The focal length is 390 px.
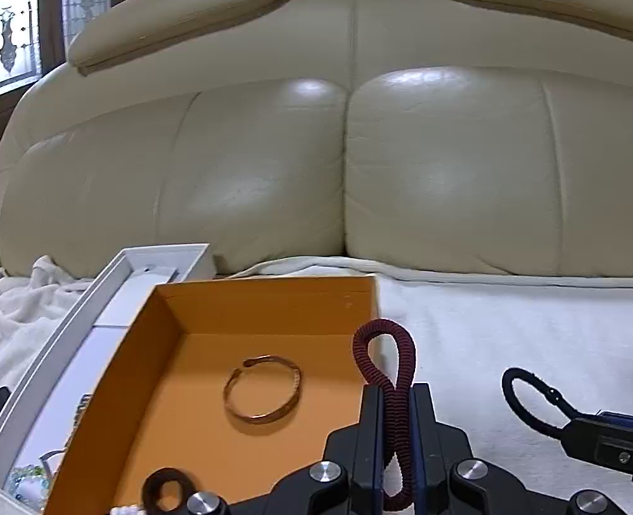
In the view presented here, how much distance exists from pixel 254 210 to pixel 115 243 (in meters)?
0.213

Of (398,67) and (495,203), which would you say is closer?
(495,203)

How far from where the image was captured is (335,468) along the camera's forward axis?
0.075 metres

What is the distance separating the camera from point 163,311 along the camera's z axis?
329 mm

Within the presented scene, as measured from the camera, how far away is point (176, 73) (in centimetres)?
58.8

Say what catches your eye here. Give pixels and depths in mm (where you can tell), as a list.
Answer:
- brown ring [153, 495]
- cream leather sofa [453, 165]: 401 mm
- black band [511, 396]
- white blanket [580, 336]: 284 mm
- bronze bangle [296, 395]
- orange box [187, 418]: 273 mm

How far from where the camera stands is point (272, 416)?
10.12 inches

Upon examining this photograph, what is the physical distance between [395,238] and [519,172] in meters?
0.157

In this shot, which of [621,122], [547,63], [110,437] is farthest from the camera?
[547,63]

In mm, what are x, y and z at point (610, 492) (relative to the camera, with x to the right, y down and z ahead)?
(178, 146, 157)

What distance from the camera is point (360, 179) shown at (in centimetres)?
45.2

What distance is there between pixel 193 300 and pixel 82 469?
17.2cm

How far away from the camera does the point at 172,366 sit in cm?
32.2

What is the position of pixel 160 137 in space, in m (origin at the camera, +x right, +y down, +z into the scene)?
(-0.229, -0.173, 0.514)

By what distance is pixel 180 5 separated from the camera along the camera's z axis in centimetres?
54.3

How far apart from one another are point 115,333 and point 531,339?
1.369 ft

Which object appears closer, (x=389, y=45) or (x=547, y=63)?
(x=547, y=63)

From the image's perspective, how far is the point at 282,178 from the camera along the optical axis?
466 mm
